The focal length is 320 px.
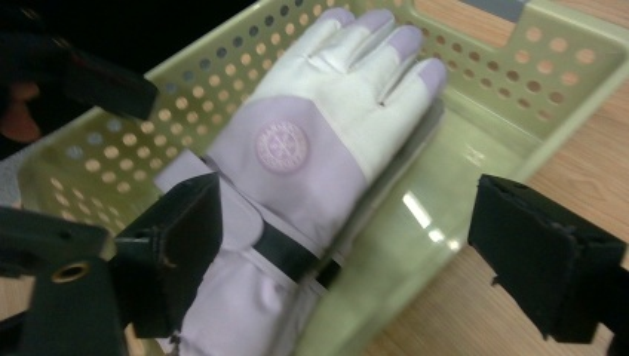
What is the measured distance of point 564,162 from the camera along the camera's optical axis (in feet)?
0.714

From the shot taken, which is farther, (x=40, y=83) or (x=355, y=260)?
(x=355, y=260)

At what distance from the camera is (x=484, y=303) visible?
0.185 m

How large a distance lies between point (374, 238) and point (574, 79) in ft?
0.489

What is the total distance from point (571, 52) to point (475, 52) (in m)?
0.060

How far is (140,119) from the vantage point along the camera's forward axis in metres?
0.179

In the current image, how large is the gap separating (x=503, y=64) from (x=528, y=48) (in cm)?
2.0

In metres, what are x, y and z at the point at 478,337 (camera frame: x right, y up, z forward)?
(0.092, -0.088, 0.177)

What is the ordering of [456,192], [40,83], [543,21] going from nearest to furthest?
[40,83] < [543,21] < [456,192]

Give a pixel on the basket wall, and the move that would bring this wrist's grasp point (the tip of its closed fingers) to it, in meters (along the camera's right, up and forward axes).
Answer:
[459,178], offset (0.092, 0.008, 0.111)

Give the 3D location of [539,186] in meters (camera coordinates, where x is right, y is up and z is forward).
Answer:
(0.151, -0.005, 0.213)

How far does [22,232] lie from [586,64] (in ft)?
0.854

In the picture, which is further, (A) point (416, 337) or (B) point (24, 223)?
(A) point (416, 337)

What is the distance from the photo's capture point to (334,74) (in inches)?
7.49

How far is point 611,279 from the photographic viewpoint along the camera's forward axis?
6.3cm

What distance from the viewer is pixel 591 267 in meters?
0.062

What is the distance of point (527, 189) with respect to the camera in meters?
0.084

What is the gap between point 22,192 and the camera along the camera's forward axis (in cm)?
17.9
